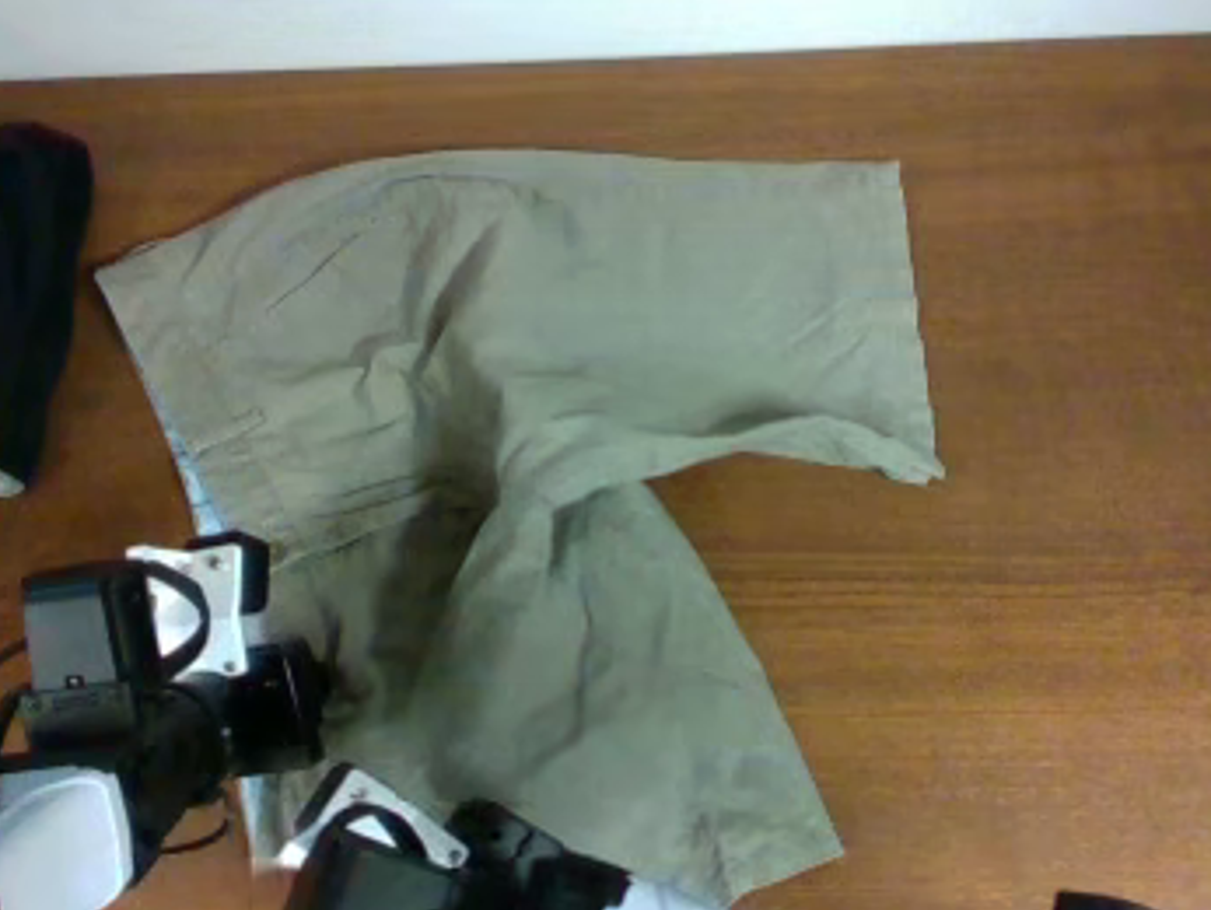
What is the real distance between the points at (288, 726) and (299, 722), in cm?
0.7
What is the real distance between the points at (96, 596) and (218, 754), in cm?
11.8
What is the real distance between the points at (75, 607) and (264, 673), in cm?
13.1
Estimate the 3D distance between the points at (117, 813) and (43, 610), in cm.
12.0
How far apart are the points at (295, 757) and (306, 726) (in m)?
0.019
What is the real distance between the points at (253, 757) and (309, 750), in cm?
3.1
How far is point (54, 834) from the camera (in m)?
0.601
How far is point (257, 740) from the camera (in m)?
0.830
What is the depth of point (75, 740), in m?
0.731
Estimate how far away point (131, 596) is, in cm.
75.3
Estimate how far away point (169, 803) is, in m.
0.714
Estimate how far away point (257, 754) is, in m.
0.836
